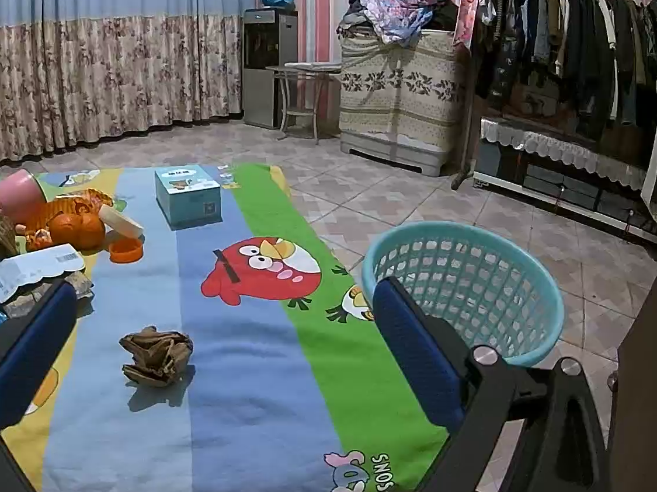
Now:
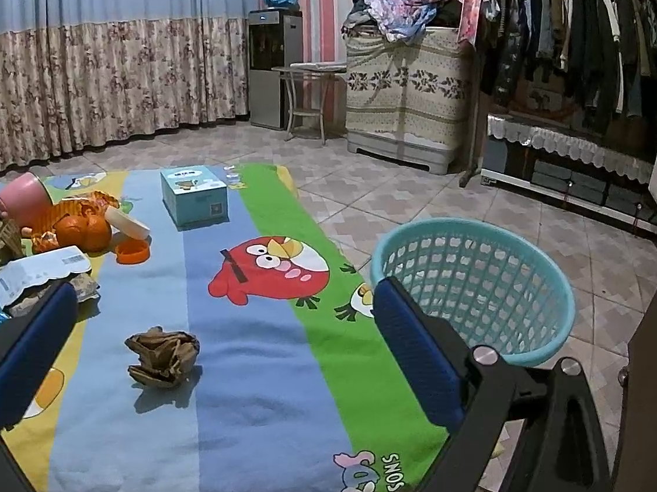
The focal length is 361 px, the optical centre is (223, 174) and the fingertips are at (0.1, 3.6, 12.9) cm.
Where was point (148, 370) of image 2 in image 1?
[141, 369]
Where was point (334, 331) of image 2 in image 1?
[326, 332]
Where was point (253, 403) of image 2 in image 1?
[245, 403]
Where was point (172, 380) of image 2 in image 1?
[166, 379]
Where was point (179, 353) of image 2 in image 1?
[173, 353]
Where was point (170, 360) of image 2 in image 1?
[163, 359]
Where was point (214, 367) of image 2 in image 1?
[207, 366]
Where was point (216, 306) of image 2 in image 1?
[209, 305]
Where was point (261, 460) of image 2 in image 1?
[253, 460]
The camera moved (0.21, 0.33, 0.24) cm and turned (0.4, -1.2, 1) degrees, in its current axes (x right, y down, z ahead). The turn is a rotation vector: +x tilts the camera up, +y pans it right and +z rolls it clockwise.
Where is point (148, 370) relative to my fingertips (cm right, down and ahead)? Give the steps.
Match in image 1: (141, 369)
Lens distortion: too large to triangulate
Estimated depth ~ 21.0 cm
Right of the camera ~ -5.0 cm
Down from the camera ~ 13.0 cm
From the fingertips = (right, down, depth) - fingertips = (-5.0, 13.0, 21.0) - (0.1, 3.6, 12.9) = (-5.1, 9.4, 8.1) cm
Between the fingers? no
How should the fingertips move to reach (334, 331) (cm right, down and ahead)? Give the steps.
Match in image 1: (326, 332)
Lens distortion: too large to triangulate
Estimated depth ~ 26.9 cm
Right of the camera ~ 9.3 cm
Down from the camera ~ 13.0 cm
From the fingertips = (right, down, depth) - fingertips = (9.3, 13.0, 26.9) - (0.1, 3.6, 12.9) = (9.2, 9.4, 14.0) cm
Between the fingers? no
